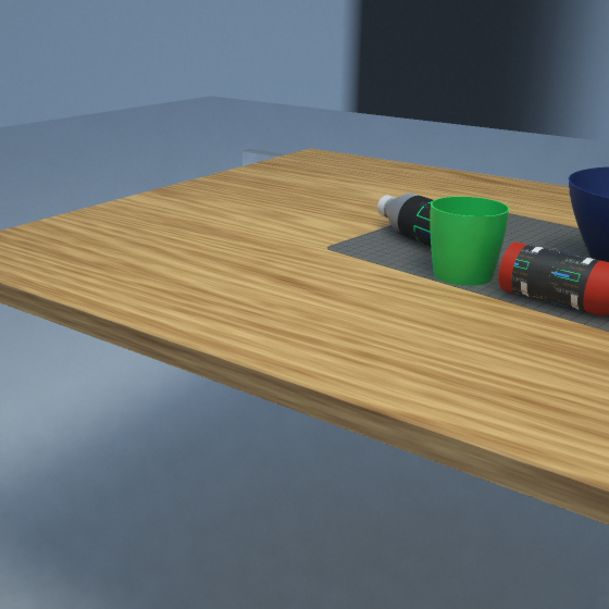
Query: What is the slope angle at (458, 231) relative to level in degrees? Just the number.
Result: 86
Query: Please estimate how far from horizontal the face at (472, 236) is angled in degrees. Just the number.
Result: 85
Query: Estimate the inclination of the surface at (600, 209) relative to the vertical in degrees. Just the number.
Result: 15
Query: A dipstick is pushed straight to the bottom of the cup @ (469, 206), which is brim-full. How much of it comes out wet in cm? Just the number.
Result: 7.8
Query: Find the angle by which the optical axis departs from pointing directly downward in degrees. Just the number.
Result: 68
